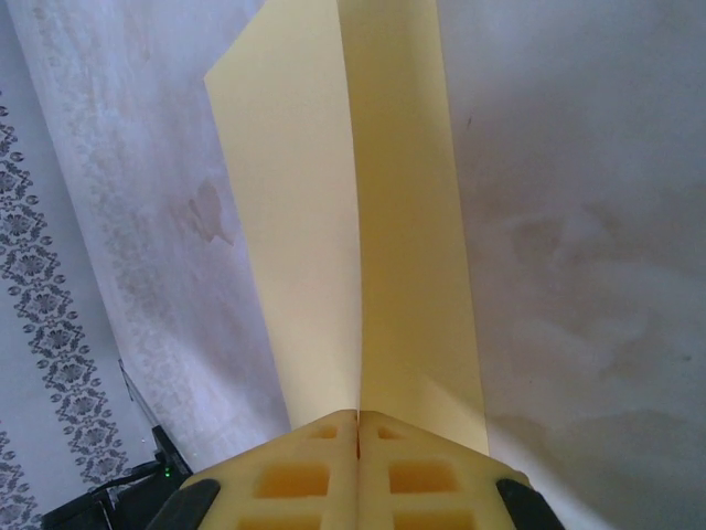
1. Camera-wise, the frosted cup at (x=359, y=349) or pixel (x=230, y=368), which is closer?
frosted cup not found
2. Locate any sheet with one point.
(x=332, y=221)
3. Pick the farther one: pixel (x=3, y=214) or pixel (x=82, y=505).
pixel (x=3, y=214)
